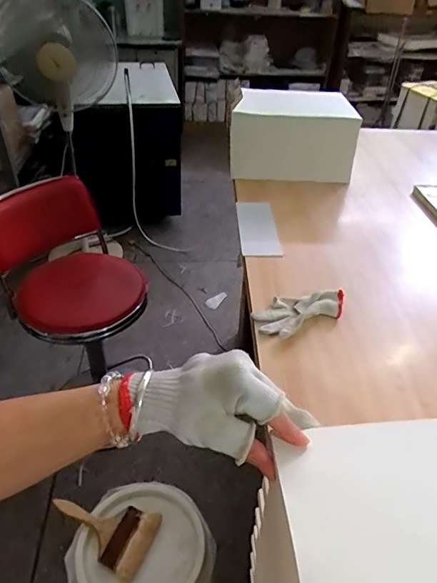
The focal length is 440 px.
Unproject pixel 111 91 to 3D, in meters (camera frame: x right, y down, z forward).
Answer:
(-0.483, -0.898, 1.972)

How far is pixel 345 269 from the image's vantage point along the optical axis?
1025 mm

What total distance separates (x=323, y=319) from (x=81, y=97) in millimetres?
1546

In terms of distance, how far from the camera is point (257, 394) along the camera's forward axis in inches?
12.51

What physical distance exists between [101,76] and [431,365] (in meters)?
1.718

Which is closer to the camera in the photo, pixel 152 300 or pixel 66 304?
pixel 66 304

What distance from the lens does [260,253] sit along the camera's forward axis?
105.3 cm

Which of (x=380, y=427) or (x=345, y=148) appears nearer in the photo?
(x=380, y=427)

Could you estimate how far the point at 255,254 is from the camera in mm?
1045

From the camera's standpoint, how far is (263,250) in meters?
1.092

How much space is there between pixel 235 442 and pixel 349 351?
538mm

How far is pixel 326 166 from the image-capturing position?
1.372 metres

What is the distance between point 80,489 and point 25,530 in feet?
0.813

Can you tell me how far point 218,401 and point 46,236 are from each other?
4.000 ft

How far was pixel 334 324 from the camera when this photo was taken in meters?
0.867

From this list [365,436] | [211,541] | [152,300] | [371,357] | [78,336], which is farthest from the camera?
[152,300]

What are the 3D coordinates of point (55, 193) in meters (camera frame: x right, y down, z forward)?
(-0.470, -0.281, 1.263)

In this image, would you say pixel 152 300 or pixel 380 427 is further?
pixel 152 300

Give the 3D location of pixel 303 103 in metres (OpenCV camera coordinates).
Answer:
(0.269, -0.598, 1.394)

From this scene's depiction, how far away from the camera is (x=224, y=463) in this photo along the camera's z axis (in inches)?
58.28

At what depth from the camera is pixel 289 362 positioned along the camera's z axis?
795 millimetres

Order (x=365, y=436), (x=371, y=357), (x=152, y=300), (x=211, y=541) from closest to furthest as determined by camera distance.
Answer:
1. (x=365, y=436)
2. (x=371, y=357)
3. (x=211, y=541)
4. (x=152, y=300)

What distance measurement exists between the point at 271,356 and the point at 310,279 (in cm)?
26.6
